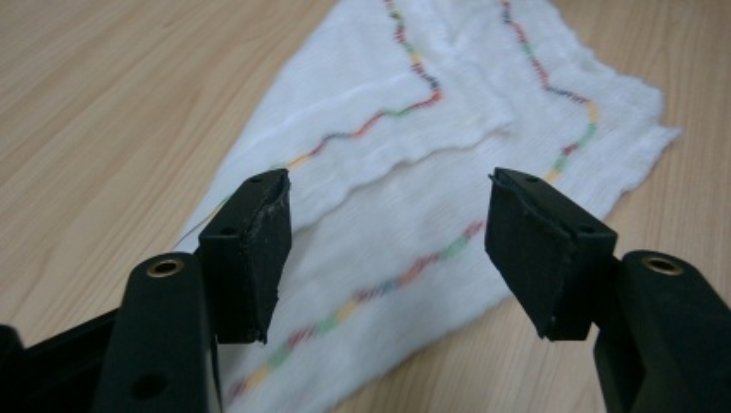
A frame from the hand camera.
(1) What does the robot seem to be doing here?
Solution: It seems to be handling or folding a white cloth.
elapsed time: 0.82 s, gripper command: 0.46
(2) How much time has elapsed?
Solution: 0.82 s
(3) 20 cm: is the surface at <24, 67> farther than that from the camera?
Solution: Yep.
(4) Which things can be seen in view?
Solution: White cloth, wood-grain surface, black gripper fingers
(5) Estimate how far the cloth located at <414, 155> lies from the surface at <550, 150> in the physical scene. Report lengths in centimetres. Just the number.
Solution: 6.7
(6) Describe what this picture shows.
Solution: A black two-fingered gripper is open above a white cloth with multicolored stitching, which lies partly folded on a light wood-grain surface.
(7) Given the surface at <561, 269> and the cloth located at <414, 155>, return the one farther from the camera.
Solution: cloth located at <414, 155>
